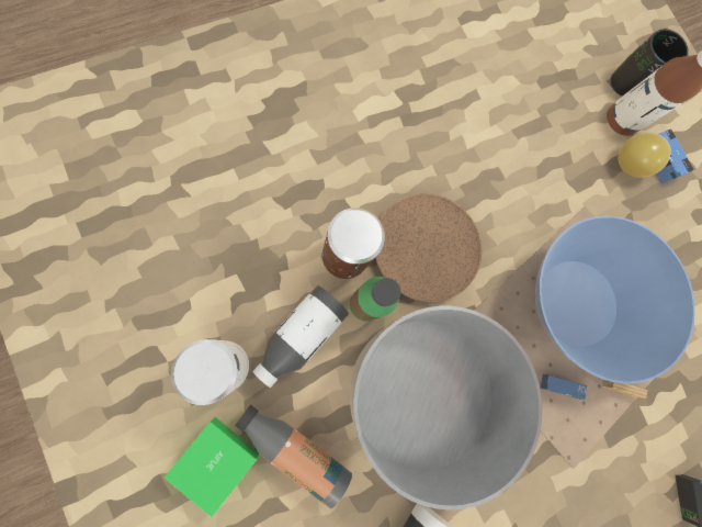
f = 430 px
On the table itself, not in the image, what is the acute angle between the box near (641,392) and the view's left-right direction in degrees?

18

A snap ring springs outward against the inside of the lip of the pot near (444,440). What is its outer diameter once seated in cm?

20.9

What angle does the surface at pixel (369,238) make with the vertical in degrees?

90

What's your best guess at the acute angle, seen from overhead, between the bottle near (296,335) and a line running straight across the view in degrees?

49

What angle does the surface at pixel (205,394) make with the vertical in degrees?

89

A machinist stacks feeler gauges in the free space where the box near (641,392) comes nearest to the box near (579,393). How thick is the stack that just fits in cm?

3.4

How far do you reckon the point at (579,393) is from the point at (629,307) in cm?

14.9

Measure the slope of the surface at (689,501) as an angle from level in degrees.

90

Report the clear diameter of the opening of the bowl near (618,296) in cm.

21.0

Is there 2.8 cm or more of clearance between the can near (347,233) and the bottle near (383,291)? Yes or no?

no

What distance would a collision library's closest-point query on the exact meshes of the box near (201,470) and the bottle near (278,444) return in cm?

0.5

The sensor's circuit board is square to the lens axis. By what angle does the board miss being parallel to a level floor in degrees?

13

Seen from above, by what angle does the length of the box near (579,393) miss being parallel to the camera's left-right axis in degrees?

15

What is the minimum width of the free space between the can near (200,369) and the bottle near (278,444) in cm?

2.6

